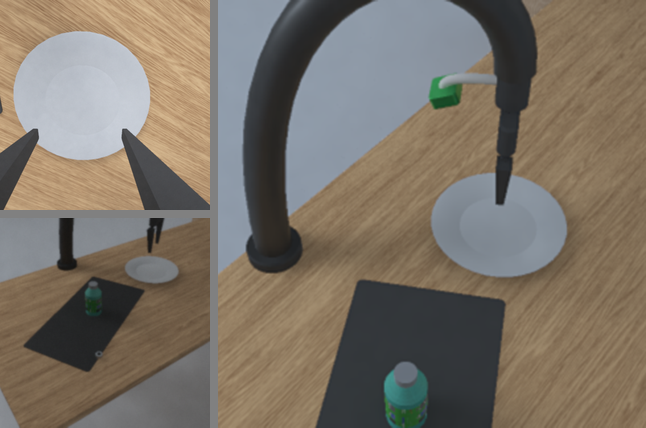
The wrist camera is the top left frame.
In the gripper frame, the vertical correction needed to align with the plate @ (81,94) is 0.013 m up.
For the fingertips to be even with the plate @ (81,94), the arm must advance 0.106 m.
